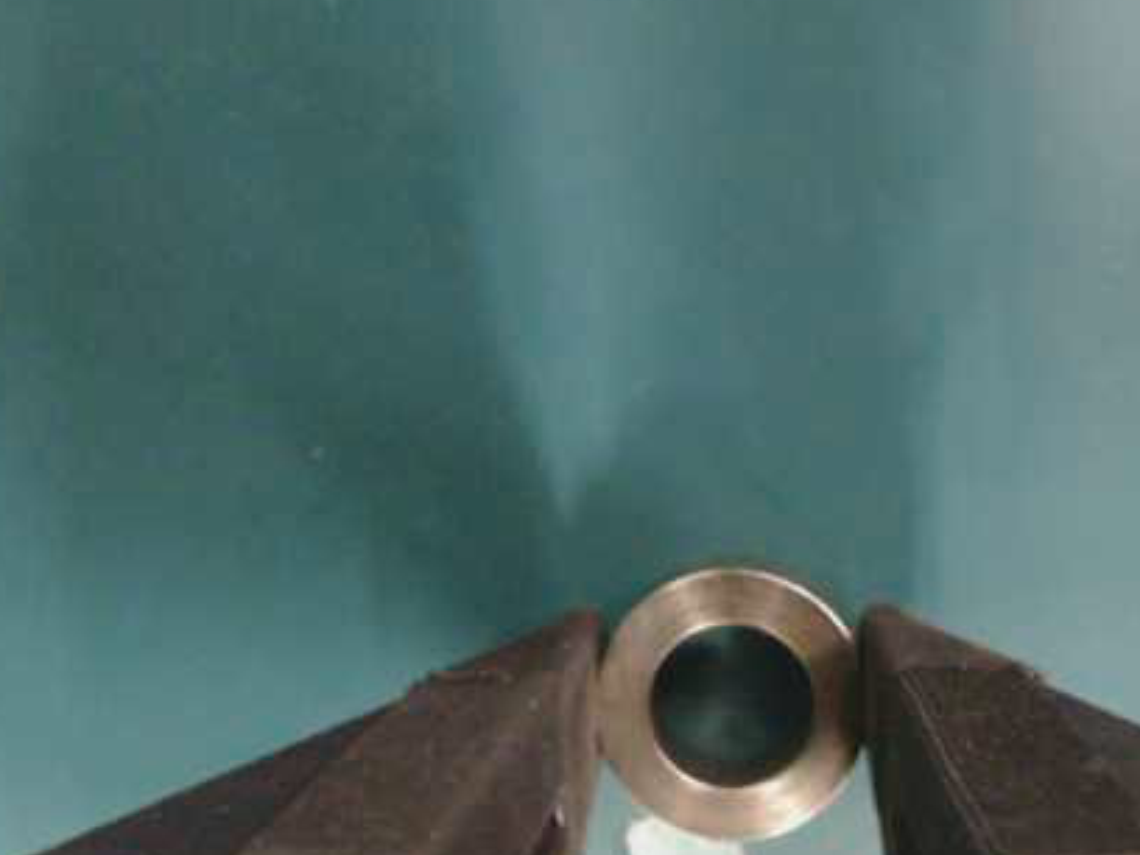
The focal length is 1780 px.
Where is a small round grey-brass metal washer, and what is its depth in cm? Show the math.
Location: (719, 596)
Endpoints: (729, 568), (729, 839)
Span in pixels = 839 - 568 = 271 px
Real span: about 2.6 cm
Distance from the camera = focal length * real span / span in pixels = 1780 * 2.6 / 271 = 17.1 cm
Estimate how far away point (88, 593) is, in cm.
16.5
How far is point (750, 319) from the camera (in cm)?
16.2
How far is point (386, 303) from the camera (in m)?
0.162
